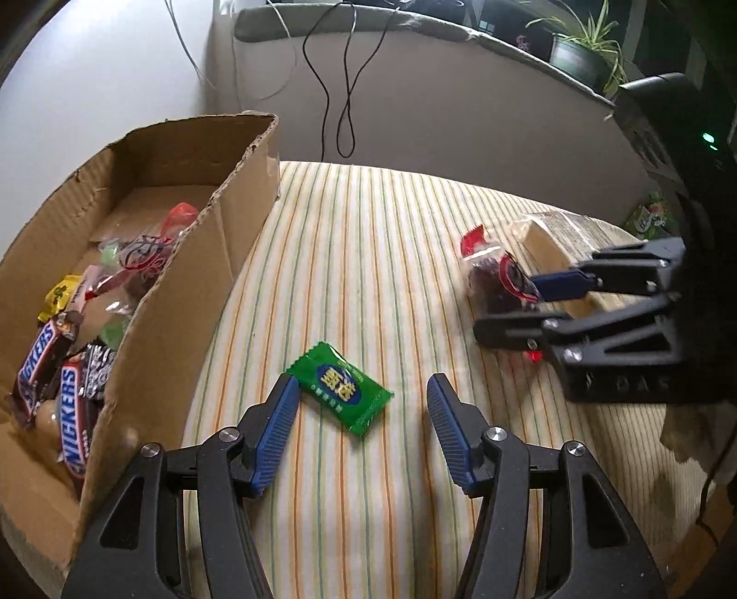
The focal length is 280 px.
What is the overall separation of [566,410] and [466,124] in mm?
534

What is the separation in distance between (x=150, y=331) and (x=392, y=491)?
10.7 cm

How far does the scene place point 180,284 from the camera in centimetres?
8.3

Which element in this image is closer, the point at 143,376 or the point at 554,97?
the point at 143,376

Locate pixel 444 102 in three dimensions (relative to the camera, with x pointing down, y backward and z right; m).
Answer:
(-0.382, -0.416, 0.152)

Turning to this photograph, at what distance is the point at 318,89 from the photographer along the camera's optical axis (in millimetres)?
406

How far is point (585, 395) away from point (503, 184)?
626mm

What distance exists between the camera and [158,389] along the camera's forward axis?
7.4cm

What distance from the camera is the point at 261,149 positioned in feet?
0.42

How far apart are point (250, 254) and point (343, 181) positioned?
0.341 feet

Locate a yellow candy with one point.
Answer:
(62,295)

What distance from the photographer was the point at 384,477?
0.10m

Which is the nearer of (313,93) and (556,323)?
(556,323)

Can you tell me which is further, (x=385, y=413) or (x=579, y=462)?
(x=385, y=413)

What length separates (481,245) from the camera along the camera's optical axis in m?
0.15

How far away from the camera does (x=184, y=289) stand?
0.09 metres

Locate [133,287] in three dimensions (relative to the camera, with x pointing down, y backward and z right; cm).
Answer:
(-0.9, -10.5, -11.3)

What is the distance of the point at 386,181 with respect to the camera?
22.6 centimetres
